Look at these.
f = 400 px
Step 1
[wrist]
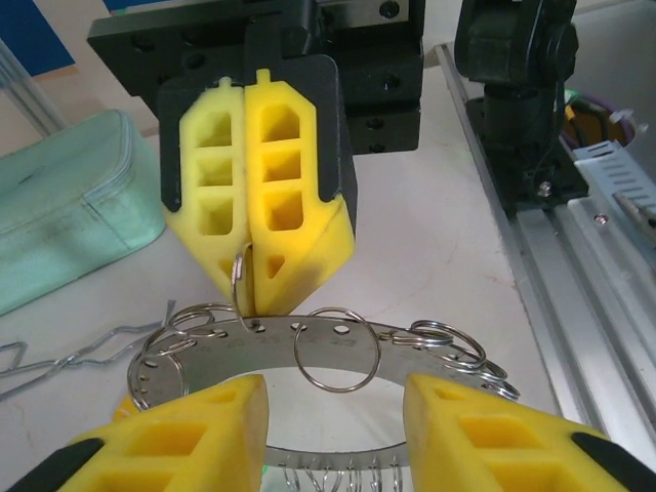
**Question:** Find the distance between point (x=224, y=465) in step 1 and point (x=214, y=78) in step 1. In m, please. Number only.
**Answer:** 0.096

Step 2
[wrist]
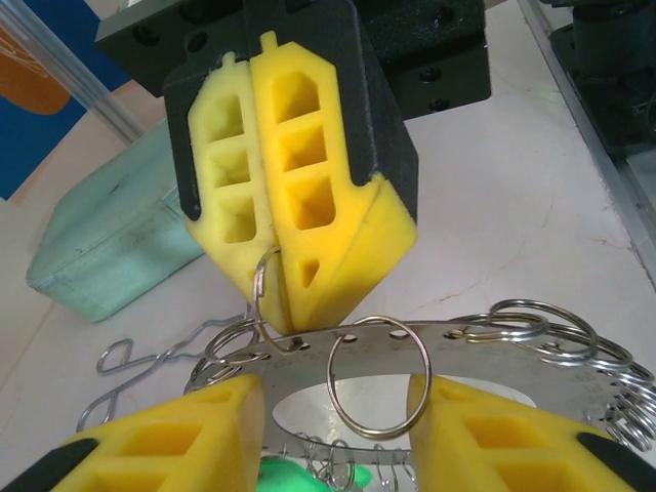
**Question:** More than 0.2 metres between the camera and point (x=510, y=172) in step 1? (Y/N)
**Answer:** Y

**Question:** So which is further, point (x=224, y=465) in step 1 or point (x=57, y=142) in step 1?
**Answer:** point (x=57, y=142) in step 1

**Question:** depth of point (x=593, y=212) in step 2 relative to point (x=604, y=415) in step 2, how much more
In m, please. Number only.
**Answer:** 0.171

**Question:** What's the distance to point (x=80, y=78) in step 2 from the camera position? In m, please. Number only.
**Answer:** 0.750

